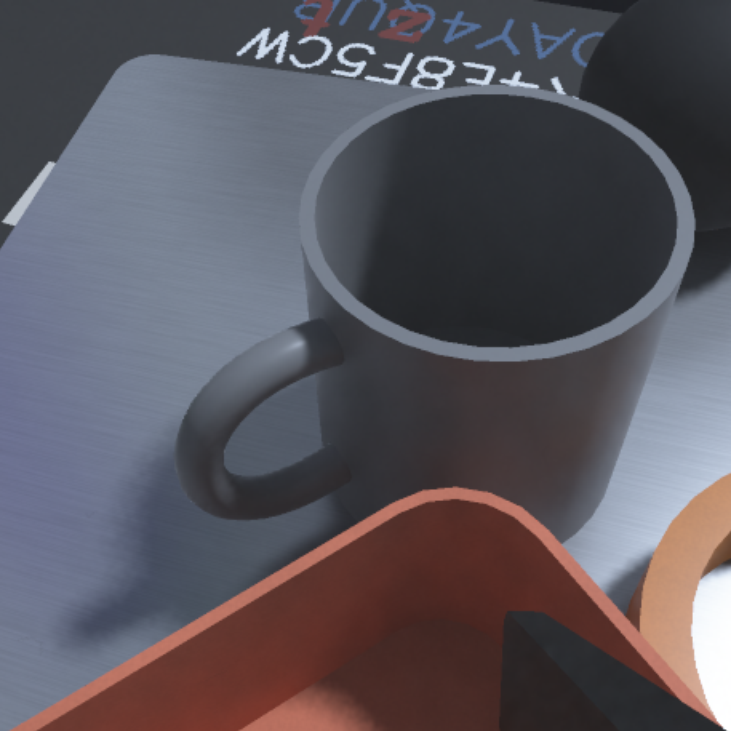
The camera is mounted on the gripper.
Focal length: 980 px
### For alignment with the mug seen at 469,266, how much vertical motion in the tool frame does the gripper need? A rough figure will do.
Up by 2 inches.

### The spot at 573,261: does the gripper go up or down in its camera picture to point straight at it?
Up.

### What's the planar correction from the current tool axis to the ball seen at 728,96? A rough figure will do.
Right by 5 inches, then up by 4 inches.

### How far is the ball seen at 728,96 from where the picture was taken? A rough figure will do.
Around 9 inches.

### How big is the sideways gap from the hand to the spot at 573,261, and which way? A rough figure will do.
Right by 3 inches.

### Along the approach direction, how far must the gripper still advance to reach the mug seen at 469,266? A rough figure will do.
Around 5 inches.

### Does the mug seen at 469,266 appear on the right-hand side relative to the gripper?
Yes.

### The spot at 573,261 — how far ahead of the fingertips along the approach axis? A rough figure will do.
Around 4 inches.

